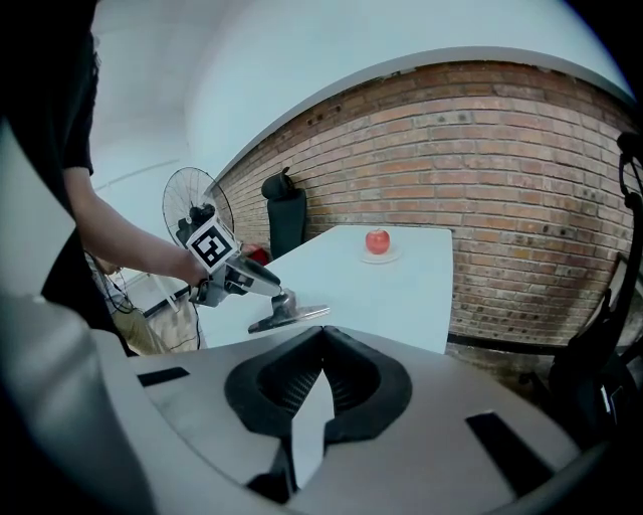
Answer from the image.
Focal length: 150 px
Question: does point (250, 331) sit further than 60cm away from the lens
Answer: no

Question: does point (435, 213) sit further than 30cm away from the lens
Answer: yes

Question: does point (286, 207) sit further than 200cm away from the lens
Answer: no

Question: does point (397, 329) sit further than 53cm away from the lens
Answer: no

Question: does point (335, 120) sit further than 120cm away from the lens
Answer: no

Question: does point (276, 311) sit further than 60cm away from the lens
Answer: no

